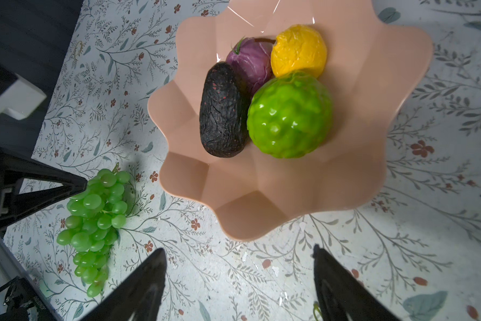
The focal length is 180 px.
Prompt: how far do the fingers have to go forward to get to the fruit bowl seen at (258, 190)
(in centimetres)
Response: About 9.0 centimetres along the axis.

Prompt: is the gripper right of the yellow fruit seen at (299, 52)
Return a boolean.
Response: False

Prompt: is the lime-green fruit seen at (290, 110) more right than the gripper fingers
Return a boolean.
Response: True

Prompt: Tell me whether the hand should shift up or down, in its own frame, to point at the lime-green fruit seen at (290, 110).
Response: The gripper should go up.

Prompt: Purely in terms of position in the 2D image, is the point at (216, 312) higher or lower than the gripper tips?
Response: The point at (216, 312) is lower in the 2D image.

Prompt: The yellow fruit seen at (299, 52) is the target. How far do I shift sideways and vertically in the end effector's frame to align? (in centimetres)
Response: The gripper should go 5.4 centimetres right and 9.2 centimetres up.

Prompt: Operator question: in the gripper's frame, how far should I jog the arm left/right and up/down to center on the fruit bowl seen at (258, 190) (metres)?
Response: To center the fruit bowl seen at (258, 190) on the tool axis, the gripper moves 0.020 metres right and 0.026 metres down.

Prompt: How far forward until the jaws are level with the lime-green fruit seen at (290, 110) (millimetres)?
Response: About 68 millimetres along the axis.

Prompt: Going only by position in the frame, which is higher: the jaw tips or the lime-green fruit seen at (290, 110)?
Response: The lime-green fruit seen at (290, 110) is higher in the frame.

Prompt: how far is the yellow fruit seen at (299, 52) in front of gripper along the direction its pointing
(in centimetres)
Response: Close to 11.7 centimetres.

